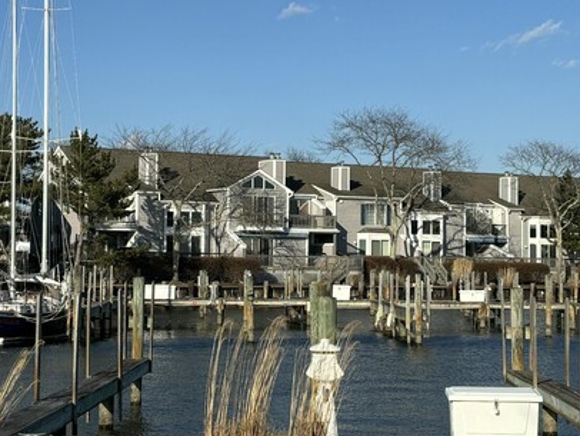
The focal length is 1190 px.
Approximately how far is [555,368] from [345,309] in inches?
1177

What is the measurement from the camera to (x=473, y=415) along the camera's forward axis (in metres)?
15.7

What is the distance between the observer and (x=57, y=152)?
69.8 metres

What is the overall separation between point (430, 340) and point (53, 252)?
56.6ft

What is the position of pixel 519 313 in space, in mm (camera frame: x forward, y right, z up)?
(29562, 5658, -2360)

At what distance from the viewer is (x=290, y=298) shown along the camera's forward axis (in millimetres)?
64246

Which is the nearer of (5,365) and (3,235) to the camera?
(5,365)

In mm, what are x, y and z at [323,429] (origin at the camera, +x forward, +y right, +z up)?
(14351, 401, -2521)

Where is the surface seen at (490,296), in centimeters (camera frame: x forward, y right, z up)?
(6577, 1102, -431)

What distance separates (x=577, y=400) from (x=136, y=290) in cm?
1477

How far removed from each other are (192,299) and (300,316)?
591cm

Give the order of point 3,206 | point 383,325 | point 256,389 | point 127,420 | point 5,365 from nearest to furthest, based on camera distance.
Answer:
1. point 256,389
2. point 127,420
3. point 5,365
4. point 383,325
5. point 3,206

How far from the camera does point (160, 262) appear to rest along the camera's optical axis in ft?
257

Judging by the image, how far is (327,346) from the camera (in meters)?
15.4

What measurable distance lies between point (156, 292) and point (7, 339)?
64.5ft

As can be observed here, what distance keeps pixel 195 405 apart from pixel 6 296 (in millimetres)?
20761

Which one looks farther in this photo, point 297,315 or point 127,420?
point 297,315

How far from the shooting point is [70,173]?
75.1 meters

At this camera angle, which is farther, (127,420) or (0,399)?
(127,420)

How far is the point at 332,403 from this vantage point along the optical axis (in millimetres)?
14788

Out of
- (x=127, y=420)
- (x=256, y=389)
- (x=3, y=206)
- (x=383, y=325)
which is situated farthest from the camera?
(x=3, y=206)

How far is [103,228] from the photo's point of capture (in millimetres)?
78863

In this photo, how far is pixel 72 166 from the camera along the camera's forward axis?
74.9 metres
